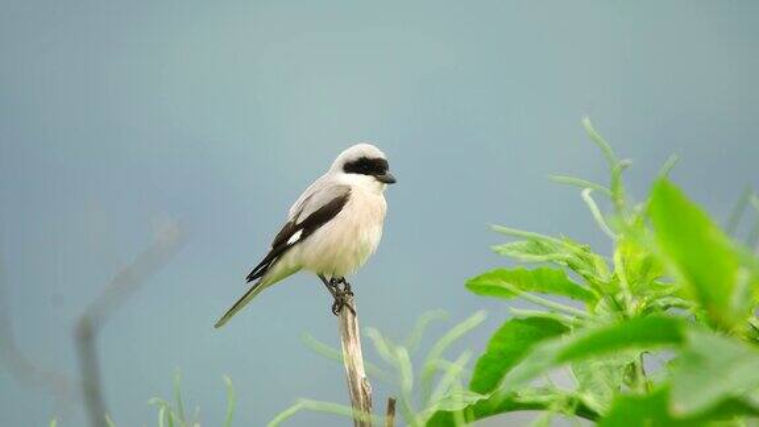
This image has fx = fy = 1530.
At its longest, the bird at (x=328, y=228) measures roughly 18.5 centimeters.
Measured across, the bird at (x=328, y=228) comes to 7.2 centimeters.
